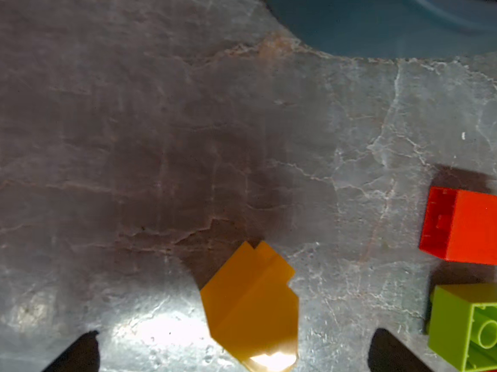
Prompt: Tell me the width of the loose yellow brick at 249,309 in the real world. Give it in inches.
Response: Best guess: 1.6 inches.

